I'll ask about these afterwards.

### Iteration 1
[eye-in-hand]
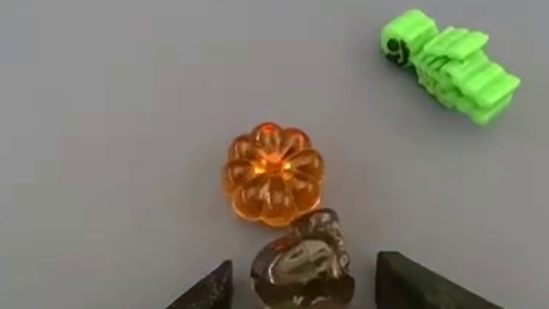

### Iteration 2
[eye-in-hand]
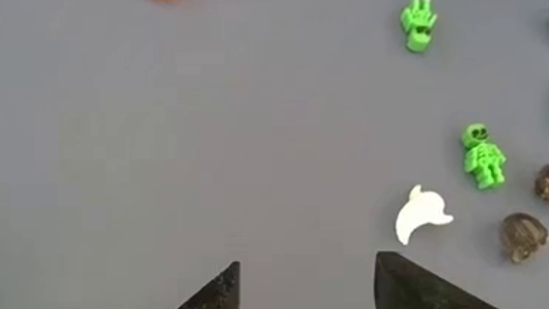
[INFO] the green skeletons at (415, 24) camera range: 0.291 m.
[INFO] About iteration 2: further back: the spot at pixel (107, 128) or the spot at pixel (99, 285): The spot at pixel (107, 128).
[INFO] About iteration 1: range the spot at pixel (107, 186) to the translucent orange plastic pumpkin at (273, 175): 0.040 m.
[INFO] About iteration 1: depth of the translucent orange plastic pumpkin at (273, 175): 0.108 m.
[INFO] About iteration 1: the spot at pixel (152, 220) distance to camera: 0.111 m.
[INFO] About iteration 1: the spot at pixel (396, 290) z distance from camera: 0.090 m.
